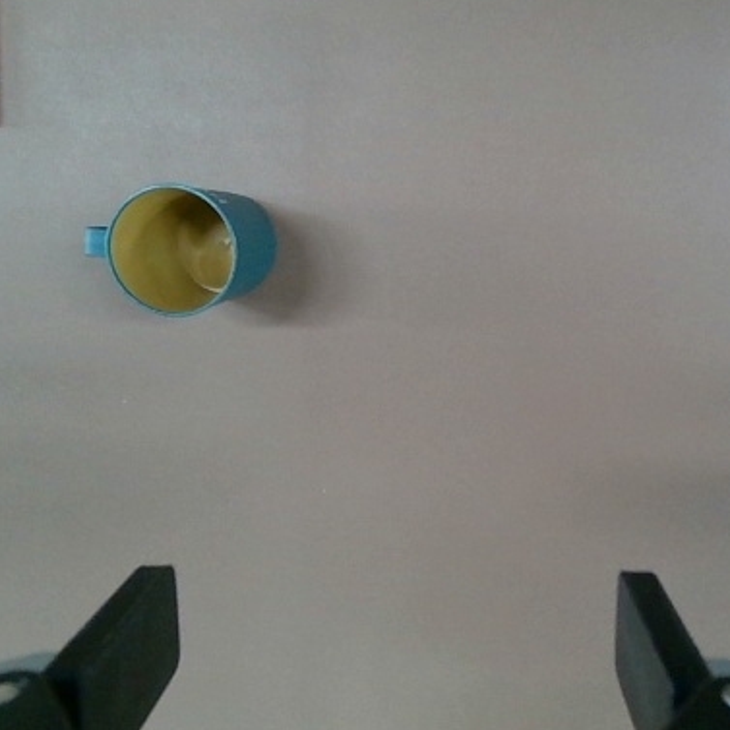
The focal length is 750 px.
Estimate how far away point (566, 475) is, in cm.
55.6
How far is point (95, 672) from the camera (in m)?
0.116
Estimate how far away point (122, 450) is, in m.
0.574
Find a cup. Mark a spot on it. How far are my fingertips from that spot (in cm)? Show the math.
Where the fingertips would meet: at (404, 587), depth ≈ 16.4 cm
Cup: at (184, 248), depth ≈ 54.9 cm
Ahead = object depth - fingertip depth = 54.9 - 16.4 = 38.5 cm
Right of the fingertips ≈ -18.7 cm
Down from the fingertips ≈ -10.8 cm
Straight-line distance = √(ahead² + right² + down²) = √(38.5² + (-18.7)² + (-10.8)²) = 44.1 cm
